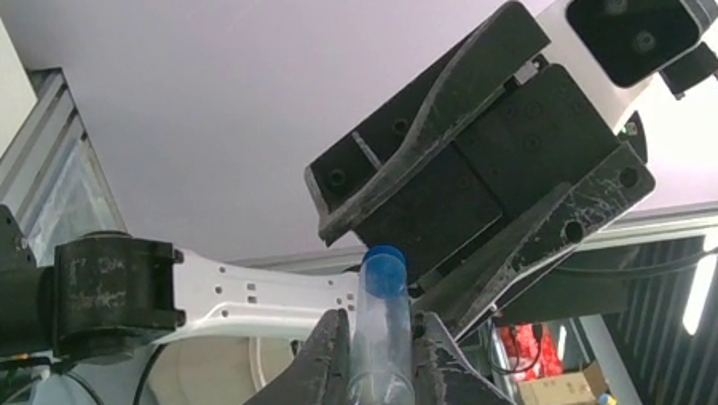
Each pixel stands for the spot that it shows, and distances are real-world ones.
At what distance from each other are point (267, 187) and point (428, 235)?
0.59 meters

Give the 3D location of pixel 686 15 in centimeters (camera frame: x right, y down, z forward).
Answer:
(11.7, -6.6, 24.1)

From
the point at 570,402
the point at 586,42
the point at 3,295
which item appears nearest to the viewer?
the point at 586,42

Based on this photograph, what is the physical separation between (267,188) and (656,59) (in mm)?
623

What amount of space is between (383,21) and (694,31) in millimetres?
502

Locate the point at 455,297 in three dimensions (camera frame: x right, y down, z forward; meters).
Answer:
(0.030, 0.030, 0.211)

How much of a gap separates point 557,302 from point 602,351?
12.310ft

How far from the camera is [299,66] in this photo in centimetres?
74.5

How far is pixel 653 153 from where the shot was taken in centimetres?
84.5

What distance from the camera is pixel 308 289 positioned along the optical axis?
575 mm

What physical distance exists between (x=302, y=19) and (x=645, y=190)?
527mm

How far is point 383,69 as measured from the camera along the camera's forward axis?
29.62 inches

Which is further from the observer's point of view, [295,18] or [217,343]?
[217,343]

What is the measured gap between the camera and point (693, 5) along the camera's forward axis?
0.799ft

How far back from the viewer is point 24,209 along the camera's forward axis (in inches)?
24.18

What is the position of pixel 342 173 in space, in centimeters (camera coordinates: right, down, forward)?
(-0.6, -1.0, 25.2)

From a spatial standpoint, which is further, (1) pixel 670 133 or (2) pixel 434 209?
(1) pixel 670 133

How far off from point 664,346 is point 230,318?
4.11 meters

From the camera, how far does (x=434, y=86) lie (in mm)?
233

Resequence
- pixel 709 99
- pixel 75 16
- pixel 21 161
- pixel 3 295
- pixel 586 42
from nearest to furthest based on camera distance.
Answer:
pixel 586 42
pixel 3 295
pixel 21 161
pixel 75 16
pixel 709 99

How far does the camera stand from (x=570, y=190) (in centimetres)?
24.1

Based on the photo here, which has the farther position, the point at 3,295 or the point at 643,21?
the point at 3,295

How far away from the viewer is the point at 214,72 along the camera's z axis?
2.439ft
